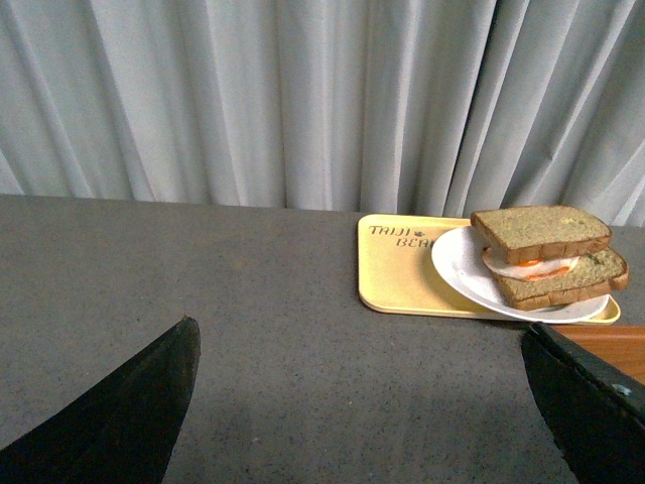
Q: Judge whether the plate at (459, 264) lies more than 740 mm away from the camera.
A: Nope
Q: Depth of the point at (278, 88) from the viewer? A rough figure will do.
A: Maybe 61 cm.
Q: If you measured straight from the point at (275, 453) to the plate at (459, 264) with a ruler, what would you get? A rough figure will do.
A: About 33 cm apart.
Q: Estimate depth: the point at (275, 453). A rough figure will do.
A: The depth is 33 cm.
